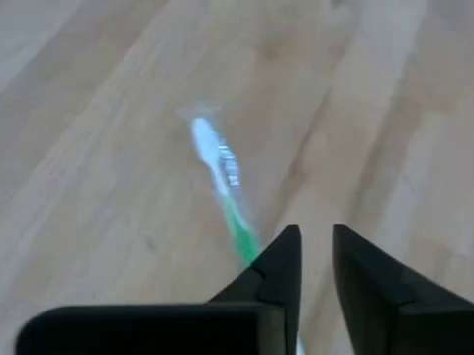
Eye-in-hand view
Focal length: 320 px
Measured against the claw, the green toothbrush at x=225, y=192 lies left.
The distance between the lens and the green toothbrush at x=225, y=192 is 20.7 cm.
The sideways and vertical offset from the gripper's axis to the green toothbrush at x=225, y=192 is 4.9 cm left and 2.3 cm down.
